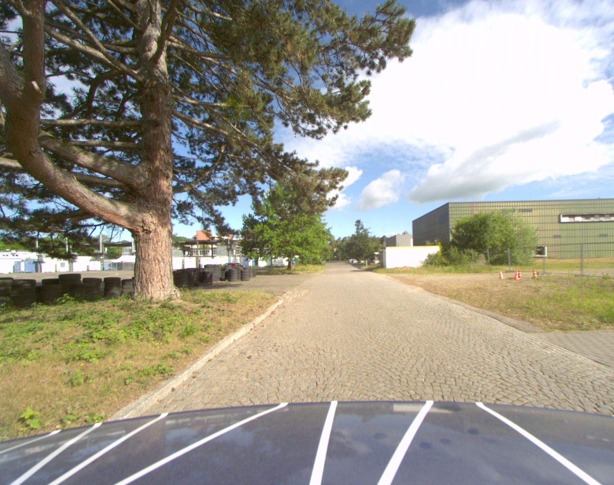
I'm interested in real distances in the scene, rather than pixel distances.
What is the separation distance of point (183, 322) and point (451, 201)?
4715 cm

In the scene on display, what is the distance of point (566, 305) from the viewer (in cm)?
792

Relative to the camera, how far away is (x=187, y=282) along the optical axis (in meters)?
17.3

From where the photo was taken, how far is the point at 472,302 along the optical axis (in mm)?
9341

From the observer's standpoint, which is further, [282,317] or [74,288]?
[74,288]

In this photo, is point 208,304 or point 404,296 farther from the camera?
point 404,296

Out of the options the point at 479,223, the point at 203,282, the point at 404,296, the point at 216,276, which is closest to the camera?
the point at 404,296

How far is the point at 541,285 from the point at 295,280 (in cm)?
1596

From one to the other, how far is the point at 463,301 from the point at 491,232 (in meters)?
23.8

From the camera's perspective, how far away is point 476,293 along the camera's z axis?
37.6 ft

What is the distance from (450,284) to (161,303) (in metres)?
13.9

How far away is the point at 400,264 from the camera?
31.5 meters

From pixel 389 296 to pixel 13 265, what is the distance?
9801cm

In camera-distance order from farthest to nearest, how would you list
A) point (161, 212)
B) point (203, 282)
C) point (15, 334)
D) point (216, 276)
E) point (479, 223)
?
point (479, 223) → point (216, 276) → point (203, 282) → point (161, 212) → point (15, 334)

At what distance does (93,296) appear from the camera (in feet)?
40.2

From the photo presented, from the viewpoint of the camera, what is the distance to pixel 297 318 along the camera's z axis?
8234 millimetres

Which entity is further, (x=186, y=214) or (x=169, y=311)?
(x=186, y=214)

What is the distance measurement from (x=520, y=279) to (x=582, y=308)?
913 cm

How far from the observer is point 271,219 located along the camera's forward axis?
31.7m

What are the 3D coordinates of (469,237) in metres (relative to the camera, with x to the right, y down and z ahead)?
(18.72, -0.56, 30.81)

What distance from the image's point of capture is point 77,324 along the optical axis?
21.9 ft

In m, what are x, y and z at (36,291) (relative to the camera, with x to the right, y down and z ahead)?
(-9.97, 1.88, 11.53)

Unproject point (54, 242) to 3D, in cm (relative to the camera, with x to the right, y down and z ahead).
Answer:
(-1031, 4, 1287)
